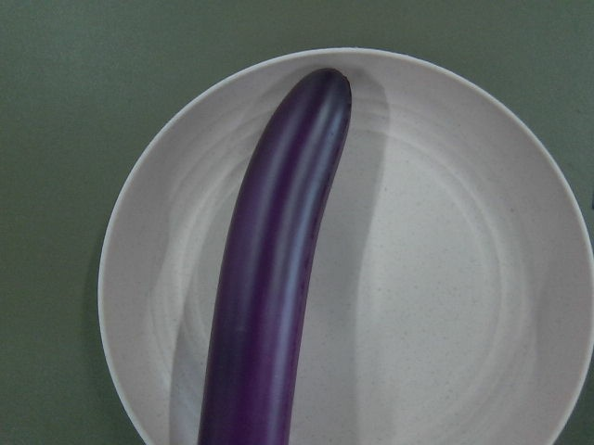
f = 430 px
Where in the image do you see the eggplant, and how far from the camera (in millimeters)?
(279, 278), 185 mm
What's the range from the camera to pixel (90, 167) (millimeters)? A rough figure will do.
~244 mm
